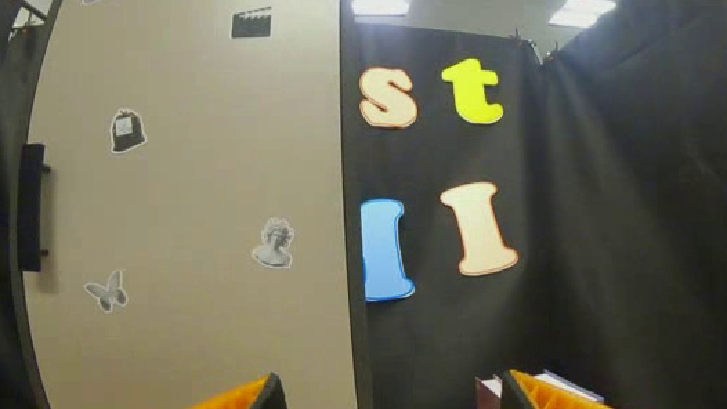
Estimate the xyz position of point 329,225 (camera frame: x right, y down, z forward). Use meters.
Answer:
(-0.033, 0.024, 0.428)

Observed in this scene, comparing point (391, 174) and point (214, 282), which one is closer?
point (214, 282)

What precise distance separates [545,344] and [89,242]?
3.438ft

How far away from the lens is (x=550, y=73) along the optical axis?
3.592 ft

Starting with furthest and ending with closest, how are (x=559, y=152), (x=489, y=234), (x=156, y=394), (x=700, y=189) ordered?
1. (x=489, y=234)
2. (x=559, y=152)
3. (x=700, y=189)
4. (x=156, y=394)

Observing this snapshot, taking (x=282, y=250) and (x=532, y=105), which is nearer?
(x=282, y=250)

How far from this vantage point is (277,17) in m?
0.444

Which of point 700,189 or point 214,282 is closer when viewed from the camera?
point 214,282

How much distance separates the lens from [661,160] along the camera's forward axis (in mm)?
703

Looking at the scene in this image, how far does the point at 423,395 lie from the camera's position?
120.5 cm

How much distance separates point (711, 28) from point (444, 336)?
1.131m

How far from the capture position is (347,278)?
424mm

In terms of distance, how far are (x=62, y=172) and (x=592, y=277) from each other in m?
0.995

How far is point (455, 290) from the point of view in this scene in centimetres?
129.4

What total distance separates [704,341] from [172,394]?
80.6cm

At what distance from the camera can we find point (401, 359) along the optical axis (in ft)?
4.023

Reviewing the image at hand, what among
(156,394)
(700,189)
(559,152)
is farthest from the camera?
(559,152)

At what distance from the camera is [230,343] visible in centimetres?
40.9

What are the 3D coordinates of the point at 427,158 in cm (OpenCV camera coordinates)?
(21.0, -17.2, 143.1)

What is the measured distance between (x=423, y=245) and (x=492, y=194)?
0.282 meters

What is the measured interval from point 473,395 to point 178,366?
106.7 centimetres

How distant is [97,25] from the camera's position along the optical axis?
0.424 metres

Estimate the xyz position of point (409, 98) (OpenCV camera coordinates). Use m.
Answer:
(0.156, -0.408, 1.462)
